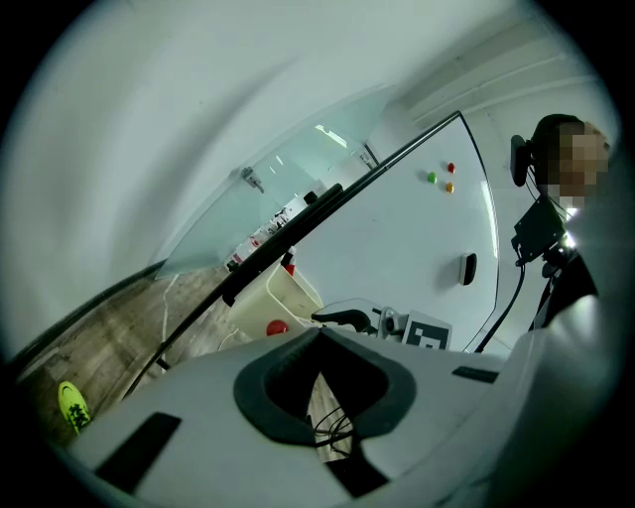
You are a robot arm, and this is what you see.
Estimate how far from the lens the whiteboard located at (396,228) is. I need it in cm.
30.7 centimetres
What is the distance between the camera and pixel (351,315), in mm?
222 millimetres
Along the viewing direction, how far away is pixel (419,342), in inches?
5.9 inches
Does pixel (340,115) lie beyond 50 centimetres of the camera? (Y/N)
Y
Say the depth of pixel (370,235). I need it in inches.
11.8 inches
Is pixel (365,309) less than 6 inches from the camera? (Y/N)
N
